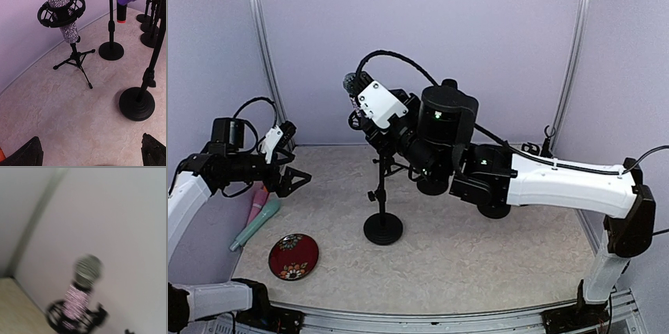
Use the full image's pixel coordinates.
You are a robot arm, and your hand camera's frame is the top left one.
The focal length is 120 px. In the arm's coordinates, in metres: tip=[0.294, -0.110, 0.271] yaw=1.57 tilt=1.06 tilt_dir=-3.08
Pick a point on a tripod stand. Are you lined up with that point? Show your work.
Tripod stand: pixel (76, 59)
Spot straight below the gripper: (102, 152)
Offset right in the picture ≈ -0.072 m
Offset up in the picture ≈ 0.304 m
Picture right, in the arm's axes = (cos(yaw), sin(yaw)) = (cos(1.57), sin(1.57)) = (0.001, 1.000)
Picture up, in the arm's axes = (-sin(yaw), cos(yaw)) = (-1.000, 0.001)
Move = offset right × picture right + offset up × picture up = -0.072 × (0.001, 1.000) + 0.304 × (-1.000, 0.001) = (-0.304, -0.072) m
Target = tip + move = (0.294, -0.110) + (-0.304, -0.072) = (-0.010, -0.182) m
Length of the move = √((-0.304)² + (-0.072)²) = 0.312 m
Lined up (within 0.02 m)? 0.312 ≥ 0.02, so no
